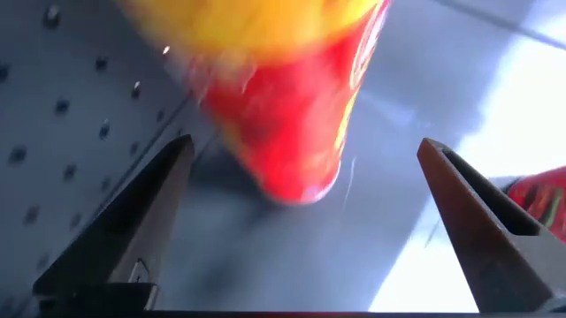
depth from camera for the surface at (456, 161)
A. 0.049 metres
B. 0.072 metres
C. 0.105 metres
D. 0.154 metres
C. 0.105 metres
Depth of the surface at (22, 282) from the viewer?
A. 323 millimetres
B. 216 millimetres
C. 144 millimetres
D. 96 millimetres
C. 144 millimetres
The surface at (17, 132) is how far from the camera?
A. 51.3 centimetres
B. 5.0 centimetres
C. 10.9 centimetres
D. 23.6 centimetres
C. 10.9 centimetres
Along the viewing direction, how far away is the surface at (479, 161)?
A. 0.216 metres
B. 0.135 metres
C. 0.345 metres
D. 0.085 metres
A. 0.216 metres
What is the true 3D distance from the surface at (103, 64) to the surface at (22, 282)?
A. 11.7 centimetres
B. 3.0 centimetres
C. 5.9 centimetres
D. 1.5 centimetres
A. 11.7 centimetres
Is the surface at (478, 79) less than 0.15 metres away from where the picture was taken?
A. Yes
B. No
B. No
